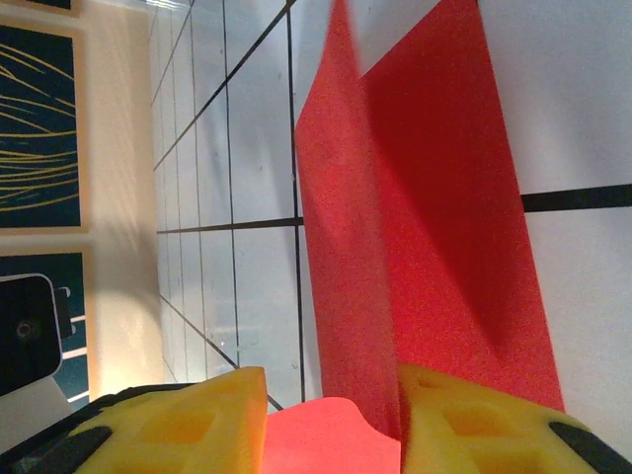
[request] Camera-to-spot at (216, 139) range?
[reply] 29.3 centimetres
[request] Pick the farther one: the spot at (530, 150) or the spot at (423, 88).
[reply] the spot at (423, 88)
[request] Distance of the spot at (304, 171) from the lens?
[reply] 16.6 centimetres
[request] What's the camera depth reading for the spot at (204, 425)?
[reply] 7.0 centimetres
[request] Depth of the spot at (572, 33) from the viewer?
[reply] 7.4 centimetres
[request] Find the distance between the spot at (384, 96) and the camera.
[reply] 12.0 centimetres
